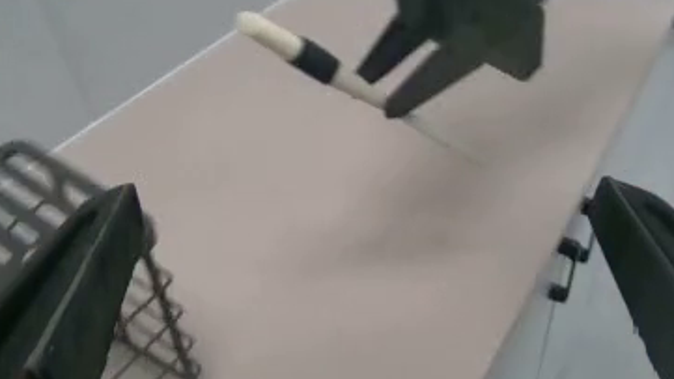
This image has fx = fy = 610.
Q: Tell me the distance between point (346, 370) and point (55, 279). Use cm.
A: 40.8 centimetres.
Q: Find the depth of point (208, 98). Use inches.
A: 32.9 inches.
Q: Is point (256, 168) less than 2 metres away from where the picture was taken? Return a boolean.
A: True
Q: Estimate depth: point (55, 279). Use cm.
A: 9.6 centimetres.
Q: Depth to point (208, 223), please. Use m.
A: 0.630 metres.
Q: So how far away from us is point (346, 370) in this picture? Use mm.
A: 478 millimetres.
